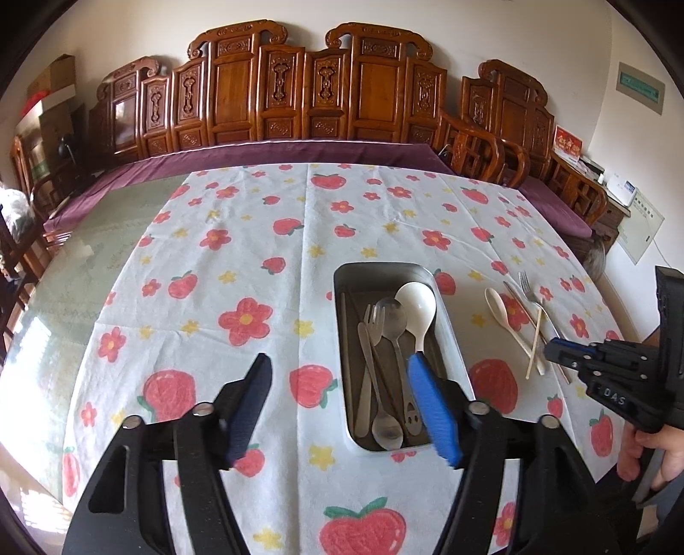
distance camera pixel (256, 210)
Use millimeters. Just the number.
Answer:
471
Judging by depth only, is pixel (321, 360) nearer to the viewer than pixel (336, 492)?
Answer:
no
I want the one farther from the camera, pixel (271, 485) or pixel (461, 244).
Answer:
pixel (461, 244)
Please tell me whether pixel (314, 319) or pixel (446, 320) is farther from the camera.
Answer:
pixel (314, 319)
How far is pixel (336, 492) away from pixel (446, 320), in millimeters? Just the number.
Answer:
210
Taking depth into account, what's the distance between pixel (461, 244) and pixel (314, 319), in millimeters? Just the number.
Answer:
311
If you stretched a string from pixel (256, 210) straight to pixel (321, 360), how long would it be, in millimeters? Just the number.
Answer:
328
